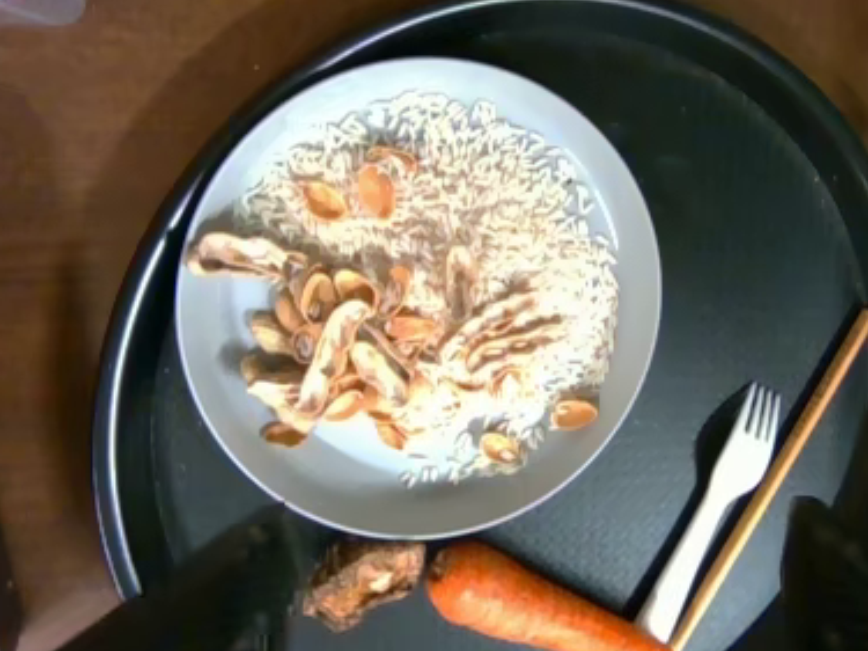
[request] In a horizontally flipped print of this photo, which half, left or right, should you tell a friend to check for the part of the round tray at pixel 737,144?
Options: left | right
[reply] left
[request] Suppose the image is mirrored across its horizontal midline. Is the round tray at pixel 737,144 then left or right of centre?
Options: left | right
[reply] right
